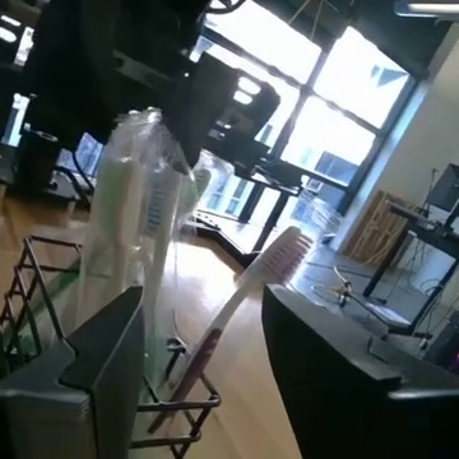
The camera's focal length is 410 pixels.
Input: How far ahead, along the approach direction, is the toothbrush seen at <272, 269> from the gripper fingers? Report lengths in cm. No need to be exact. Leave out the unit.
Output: 9
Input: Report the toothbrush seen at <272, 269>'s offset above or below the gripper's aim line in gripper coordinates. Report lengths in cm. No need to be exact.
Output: down by 4
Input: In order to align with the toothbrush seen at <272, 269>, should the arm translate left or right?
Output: right
